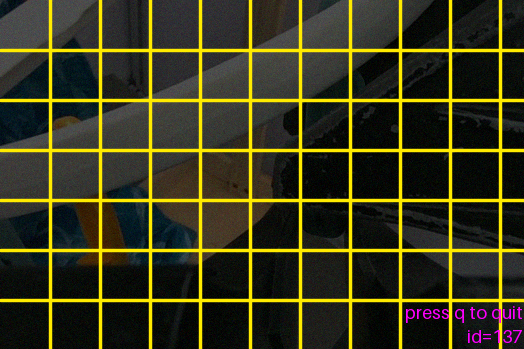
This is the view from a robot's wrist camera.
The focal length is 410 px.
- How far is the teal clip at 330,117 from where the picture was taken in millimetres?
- 76 mm.
